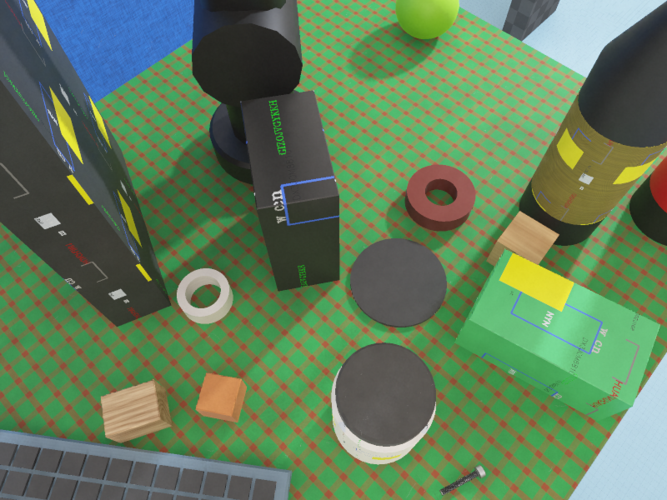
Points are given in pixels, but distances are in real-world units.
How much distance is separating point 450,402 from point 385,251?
15.1cm

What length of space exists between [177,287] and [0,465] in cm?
19.4

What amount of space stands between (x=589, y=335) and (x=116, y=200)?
386 mm

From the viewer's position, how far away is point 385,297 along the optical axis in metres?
0.485

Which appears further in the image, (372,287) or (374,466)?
(372,287)

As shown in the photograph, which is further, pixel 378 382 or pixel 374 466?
pixel 374 466

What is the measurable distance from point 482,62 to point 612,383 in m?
0.404

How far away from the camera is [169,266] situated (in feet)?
1.664

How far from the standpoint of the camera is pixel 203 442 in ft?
1.414

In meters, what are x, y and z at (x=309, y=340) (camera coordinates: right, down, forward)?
(-0.021, 0.081, 0.471)

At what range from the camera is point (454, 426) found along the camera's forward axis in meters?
0.435

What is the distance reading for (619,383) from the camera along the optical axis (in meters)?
0.390

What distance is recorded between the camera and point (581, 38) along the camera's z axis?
1942mm

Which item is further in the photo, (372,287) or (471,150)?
(471,150)

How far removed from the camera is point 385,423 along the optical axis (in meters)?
0.341

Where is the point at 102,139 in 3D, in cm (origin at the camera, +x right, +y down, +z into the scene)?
(-20.8, -9.9, 47.3)

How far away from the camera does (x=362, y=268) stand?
19.65 inches
